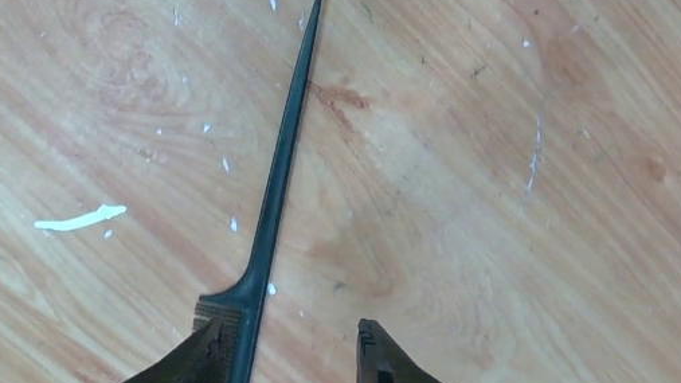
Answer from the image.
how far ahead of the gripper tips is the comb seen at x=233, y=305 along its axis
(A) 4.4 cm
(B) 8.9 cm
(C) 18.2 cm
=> A
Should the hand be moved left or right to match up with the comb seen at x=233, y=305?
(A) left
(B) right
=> A
